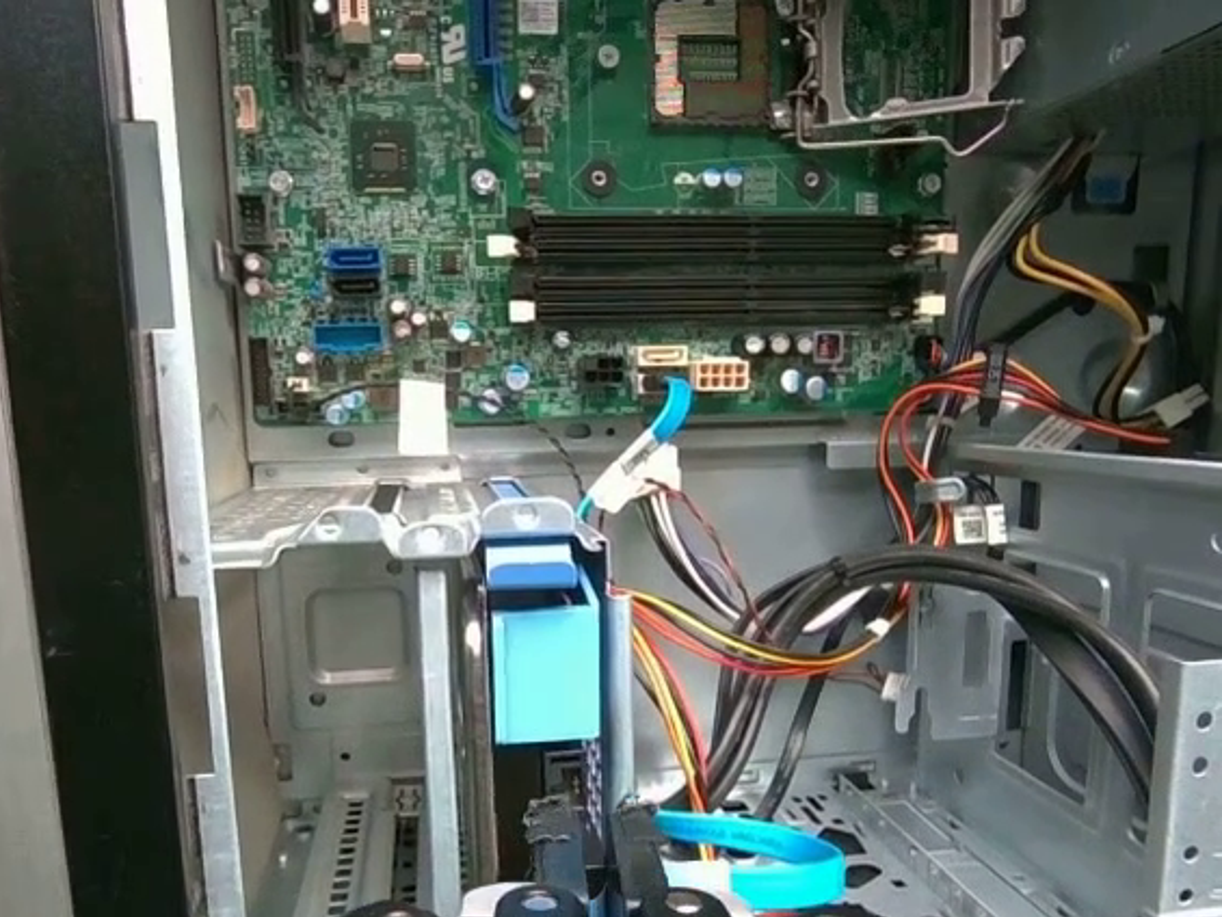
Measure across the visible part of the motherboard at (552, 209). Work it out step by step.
Physical span ≈ 24.4 cm
Opposite edges: (236, 213), (941, 206)
Apparent span = √((941 - 236)² + (213 - 206)²) = 705 px
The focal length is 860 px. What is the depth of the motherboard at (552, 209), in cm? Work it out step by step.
Depth = focal length · physical span / apparent span = 860 · 24.4 / 705 = 29.8 cm
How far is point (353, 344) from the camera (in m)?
0.286
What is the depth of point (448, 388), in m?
0.292
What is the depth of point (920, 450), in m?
0.312
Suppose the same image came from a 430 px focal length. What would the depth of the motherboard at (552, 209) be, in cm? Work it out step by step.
Depth = focal length · physical span / apparent span = 430 · 24.4 / 705 = 14.9 cm
